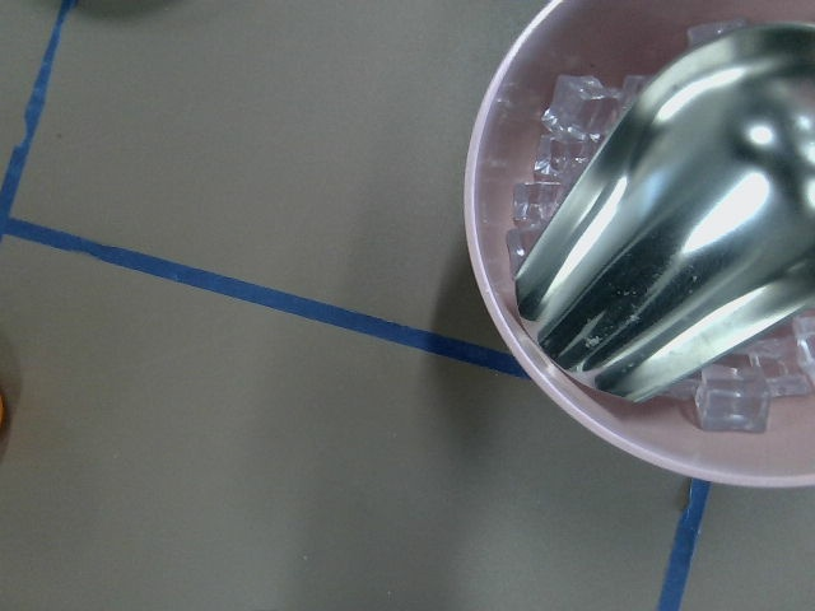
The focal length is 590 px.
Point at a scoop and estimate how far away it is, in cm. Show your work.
Location: (675, 253)
Edges: (665, 69), (665, 387)
Span in pixels = 387 - 69 = 318 px
Actual span ≈ 12.0 cm
Depth = focal length · actual span / span in pixels = 590 · 12.0 / 318 = 22.3 cm
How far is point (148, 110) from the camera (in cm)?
33.4
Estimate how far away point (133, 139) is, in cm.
33.4
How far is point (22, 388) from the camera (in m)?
0.330
